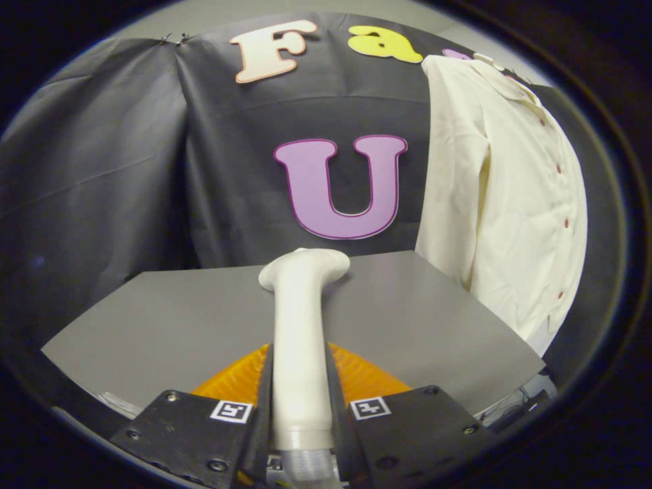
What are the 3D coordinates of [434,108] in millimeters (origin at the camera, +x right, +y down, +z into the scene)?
(144, -199, 206)

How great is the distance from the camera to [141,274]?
33.6cm

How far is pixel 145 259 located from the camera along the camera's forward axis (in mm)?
345

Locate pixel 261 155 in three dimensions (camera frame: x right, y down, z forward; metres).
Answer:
(-0.159, -0.261, 0.507)

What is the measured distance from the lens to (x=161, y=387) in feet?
0.327

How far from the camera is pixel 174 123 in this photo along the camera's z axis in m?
0.364

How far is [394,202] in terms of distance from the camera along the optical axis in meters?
0.539

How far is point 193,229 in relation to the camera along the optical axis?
0.482 metres

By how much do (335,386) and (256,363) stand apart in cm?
5.0

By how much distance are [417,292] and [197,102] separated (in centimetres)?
69.6

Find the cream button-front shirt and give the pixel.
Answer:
[500,204]

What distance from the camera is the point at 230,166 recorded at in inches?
19.84

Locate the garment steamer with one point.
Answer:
(300, 320)

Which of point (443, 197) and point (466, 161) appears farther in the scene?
point (443, 197)

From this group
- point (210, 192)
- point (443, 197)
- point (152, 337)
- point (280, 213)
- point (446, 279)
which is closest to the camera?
point (152, 337)

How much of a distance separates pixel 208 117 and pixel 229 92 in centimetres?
10.2

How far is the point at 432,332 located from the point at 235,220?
1.753 feet

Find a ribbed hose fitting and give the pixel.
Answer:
(307,466)

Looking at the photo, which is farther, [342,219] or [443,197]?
[342,219]

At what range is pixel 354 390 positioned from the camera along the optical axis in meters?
0.081
